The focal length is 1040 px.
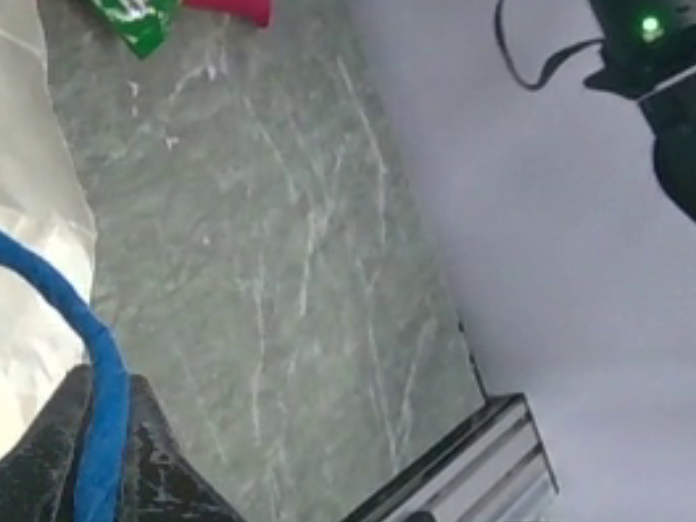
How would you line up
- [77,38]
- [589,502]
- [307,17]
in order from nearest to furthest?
[77,38], [307,17], [589,502]

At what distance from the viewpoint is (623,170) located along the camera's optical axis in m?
0.835

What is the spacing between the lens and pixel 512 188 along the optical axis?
2.908 ft

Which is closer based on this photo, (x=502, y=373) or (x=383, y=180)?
(x=383, y=180)

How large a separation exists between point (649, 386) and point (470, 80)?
0.283m

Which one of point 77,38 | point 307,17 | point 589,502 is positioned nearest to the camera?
point 77,38

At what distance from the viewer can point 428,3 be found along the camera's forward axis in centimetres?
88.0

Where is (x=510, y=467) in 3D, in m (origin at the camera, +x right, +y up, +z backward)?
(0.132, -0.173, -0.900)

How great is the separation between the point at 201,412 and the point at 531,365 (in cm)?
38.1

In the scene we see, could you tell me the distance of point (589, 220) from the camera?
0.860 meters

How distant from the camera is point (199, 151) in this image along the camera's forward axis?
67.7 cm

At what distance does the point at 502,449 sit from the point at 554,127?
0.267 metres

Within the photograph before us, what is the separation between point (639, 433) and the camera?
2.916ft

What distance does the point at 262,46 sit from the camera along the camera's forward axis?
755 mm

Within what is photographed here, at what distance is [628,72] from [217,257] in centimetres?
28.2

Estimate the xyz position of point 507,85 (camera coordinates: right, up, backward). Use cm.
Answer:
(12.4, 14.0, -86.5)

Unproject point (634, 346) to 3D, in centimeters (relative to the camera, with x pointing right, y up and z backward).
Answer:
(22.2, -6.8, -87.0)

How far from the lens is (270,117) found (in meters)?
0.746

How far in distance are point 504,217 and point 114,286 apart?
0.406 metres

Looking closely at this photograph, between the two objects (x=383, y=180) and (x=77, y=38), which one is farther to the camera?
(x=383, y=180)

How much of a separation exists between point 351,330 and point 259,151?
0.149 metres

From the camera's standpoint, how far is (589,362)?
895mm
